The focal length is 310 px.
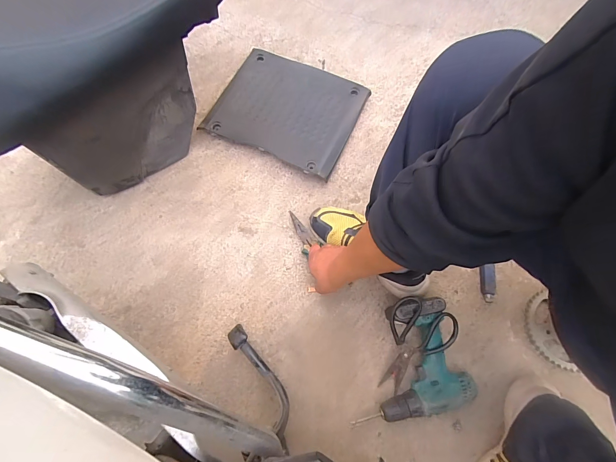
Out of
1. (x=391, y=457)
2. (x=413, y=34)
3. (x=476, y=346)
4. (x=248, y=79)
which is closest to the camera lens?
(x=391, y=457)

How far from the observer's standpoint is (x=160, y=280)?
66.8 cm

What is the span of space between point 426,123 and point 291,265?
0.42 m

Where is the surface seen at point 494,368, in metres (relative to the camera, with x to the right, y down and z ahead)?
(0.370, 0.273, 0.611)

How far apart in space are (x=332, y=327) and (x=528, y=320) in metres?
0.42

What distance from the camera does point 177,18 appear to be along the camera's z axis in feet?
1.68

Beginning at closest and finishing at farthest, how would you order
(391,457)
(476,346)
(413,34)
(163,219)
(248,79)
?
(391,457)
(476,346)
(163,219)
(248,79)
(413,34)

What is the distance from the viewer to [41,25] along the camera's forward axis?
59.9 cm

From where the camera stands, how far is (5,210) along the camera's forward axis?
29.90 inches

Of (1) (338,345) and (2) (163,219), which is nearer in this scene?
(1) (338,345)

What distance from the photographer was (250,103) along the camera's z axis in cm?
78.1

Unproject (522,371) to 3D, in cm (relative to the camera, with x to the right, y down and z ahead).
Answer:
(42.2, 27.5, 60.5)

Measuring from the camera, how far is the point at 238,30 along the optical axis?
964mm

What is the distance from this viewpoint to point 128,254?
0.69 metres

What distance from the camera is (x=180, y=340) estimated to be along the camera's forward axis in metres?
0.62

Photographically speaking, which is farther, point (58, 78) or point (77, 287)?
point (77, 287)

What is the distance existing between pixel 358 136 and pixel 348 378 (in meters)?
0.56

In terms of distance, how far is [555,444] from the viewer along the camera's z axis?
453 millimetres

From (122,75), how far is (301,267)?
0.48m

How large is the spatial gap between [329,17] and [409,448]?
111.3 centimetres

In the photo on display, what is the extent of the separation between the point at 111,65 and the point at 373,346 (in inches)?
26.68

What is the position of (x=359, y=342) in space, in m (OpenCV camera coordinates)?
(0.102, 0.221, 0.614)

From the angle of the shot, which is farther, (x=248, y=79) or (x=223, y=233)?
(x=248, y=79)
